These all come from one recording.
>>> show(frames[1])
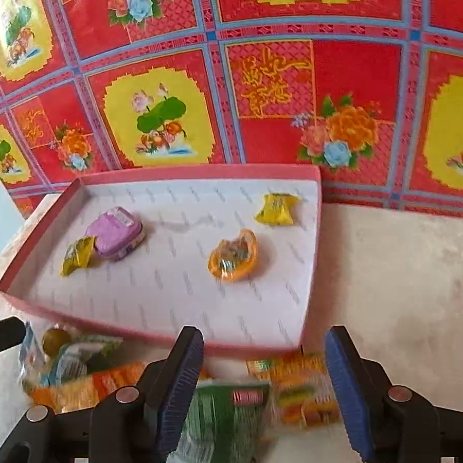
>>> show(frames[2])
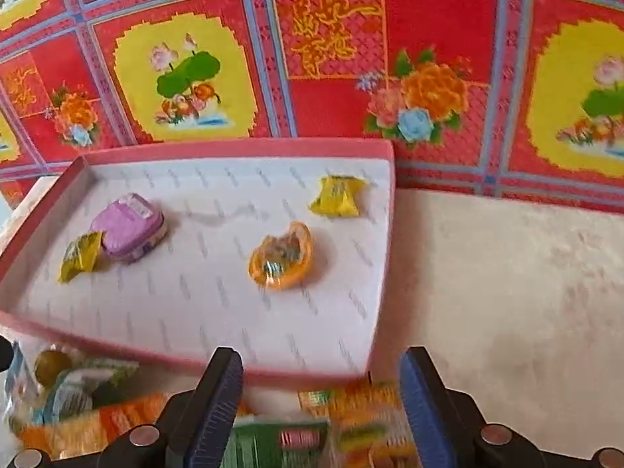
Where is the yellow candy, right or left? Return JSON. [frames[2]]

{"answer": "left"}

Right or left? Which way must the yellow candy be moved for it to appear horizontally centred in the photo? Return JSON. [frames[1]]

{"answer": "right"}

